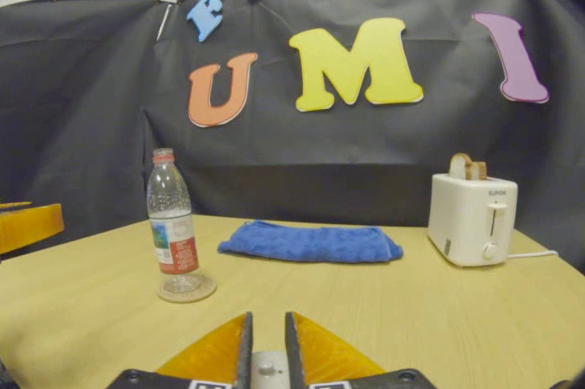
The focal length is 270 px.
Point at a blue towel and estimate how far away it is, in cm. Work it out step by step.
Position in the image: (309, 244)
Edge pixels: (227, 238), (402, 248)
Span in pixels = sqrt((402 - 227)**2 + (248 - 238)**2) = 175 px
Actual span ~ 35.2 cm
Depth = focal length * actual span / span in pixels = 270 * 35.2 / 175 = 54.3 cm
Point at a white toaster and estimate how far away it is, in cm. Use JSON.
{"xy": [470, 219], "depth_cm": 34.7}
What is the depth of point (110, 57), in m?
1.016
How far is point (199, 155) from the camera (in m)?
1.054
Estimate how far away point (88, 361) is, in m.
0.183
